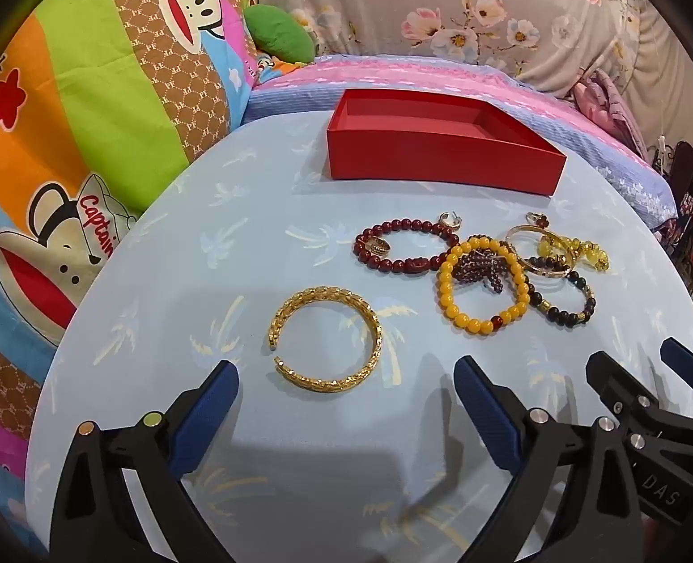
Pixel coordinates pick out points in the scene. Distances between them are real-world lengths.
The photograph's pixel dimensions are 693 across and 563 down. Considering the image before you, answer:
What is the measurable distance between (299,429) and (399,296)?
0.091 metres

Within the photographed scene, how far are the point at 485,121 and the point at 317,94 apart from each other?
1.055 ft

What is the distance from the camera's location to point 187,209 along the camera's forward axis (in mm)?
233

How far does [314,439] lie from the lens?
10.7 cm

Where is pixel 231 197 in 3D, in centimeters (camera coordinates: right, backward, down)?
(-10.9, -23.7, -8.0)

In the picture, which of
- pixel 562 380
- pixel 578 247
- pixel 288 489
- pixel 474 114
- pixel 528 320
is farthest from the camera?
pixel 474 114

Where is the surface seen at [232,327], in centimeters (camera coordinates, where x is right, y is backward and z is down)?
(-6.5, -14.6, 2.6)

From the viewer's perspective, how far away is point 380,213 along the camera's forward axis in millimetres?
209

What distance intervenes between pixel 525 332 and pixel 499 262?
4.8cm

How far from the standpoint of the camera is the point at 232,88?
381 mm

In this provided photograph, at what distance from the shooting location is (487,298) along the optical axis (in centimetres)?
15.3

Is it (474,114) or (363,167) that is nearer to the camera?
(363,167)

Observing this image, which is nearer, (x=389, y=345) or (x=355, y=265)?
(x=389, y=345)

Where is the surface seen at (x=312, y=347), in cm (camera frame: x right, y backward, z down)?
(-1.7, -13.8, 3.4)

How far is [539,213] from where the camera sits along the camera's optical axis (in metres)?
0.211

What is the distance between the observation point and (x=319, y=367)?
0.427ft

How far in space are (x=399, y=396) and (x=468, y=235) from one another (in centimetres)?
13.1

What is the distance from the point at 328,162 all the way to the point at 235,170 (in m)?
0.108

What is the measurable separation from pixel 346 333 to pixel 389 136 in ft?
0.559

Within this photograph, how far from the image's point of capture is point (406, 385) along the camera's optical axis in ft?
0.401

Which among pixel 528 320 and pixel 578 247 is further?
pixel 578 247

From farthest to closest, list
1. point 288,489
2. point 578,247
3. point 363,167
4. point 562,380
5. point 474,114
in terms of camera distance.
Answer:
point 474,114 > point 363,167 > point 578,247 > point 562,380 > point 288,489

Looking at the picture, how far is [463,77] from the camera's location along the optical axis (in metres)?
0.698
